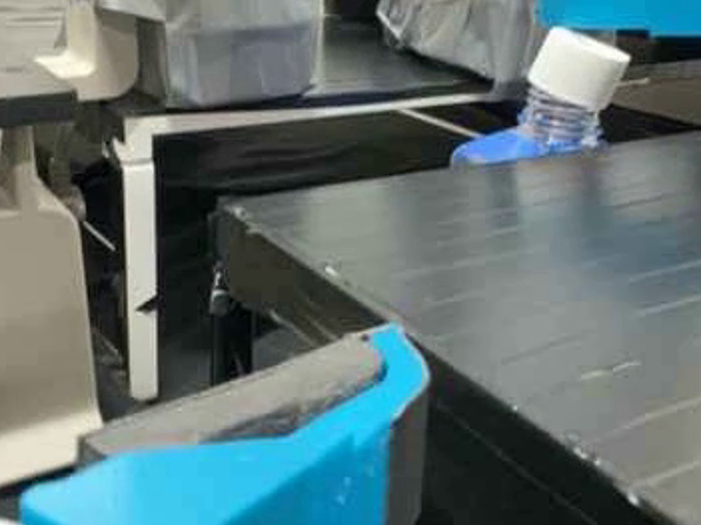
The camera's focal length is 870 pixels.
Operator: So which is further, the white cap @ 574,70 or the raised black platform @ 614,300?
Robot: The white cap.
Operator: At what distance from the camera does the spot at 46,426 appear?
Robot: Approx. 15.6 in.
Operator: Under 4 in from the camera, the spot at 552,420? (yes/no)
Robot: No.
Operator: How far away from the viewer does the spot at 490,18 sit?
Robot: Approx. 19.1 in.
Operator: How much further away from here is the spot at 42,434 than the spot at 380,308?
Robot: Approx. 6.4 in.
Operator: How far off is the spot at 380,302 from whoever took this picture?
Robot: Approx. 9.3 in.
Operator: need distance the spot at 42,434 to the raised black platform @ 614,300
Robot: Approx. 10.6 in.
Operator: How far does the camera sit from the spot at 66,74?
Robot: Approx. 15.3 in.
